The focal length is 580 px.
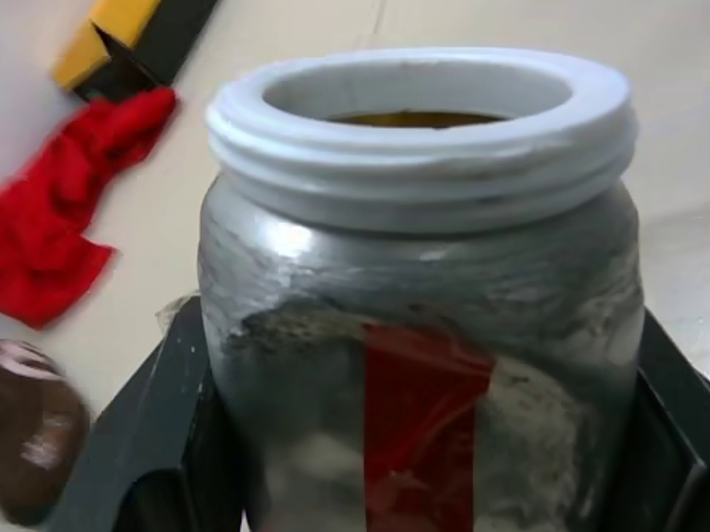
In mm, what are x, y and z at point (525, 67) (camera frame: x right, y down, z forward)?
(19, -22, 64)

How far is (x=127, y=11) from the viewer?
61.1 cm

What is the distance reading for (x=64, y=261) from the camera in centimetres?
54.0

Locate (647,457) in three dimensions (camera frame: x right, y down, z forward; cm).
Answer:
(3.1, 2.1, 6.4)

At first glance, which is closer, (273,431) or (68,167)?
(273,431)

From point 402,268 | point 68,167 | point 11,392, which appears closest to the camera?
point 402,268

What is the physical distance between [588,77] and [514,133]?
17 mm

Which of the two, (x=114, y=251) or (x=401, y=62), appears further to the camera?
(x=114, y=251)

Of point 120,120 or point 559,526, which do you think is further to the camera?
point 120,120

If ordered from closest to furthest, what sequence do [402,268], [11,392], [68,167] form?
[402,268], [11,392], [68,167]

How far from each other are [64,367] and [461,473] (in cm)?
51.4

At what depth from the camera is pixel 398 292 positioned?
0.175 feet

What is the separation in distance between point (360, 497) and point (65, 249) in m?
0.559

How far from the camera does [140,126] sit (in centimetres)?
59.3

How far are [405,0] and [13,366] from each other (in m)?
0.432

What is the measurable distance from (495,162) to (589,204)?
12mm

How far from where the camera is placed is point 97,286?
1.751 ft

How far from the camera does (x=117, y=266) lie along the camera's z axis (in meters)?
0.530

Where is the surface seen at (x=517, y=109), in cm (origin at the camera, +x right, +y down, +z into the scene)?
(1.8, -1.8, 6.6)

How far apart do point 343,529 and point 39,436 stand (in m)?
0.412

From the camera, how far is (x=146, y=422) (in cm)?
6.0

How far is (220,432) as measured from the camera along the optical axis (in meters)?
0.066

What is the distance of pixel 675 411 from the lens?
62mm
